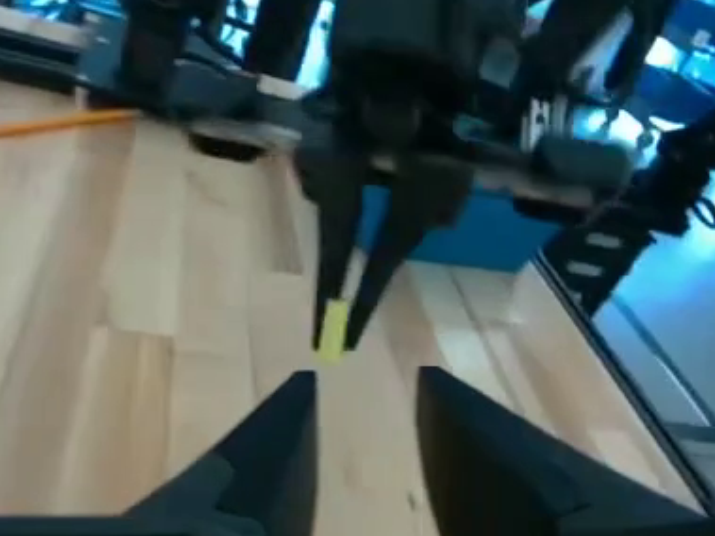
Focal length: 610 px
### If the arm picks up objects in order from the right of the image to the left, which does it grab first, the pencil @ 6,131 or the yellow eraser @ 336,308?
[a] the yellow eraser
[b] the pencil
a

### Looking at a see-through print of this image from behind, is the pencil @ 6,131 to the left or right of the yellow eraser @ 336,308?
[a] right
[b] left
a

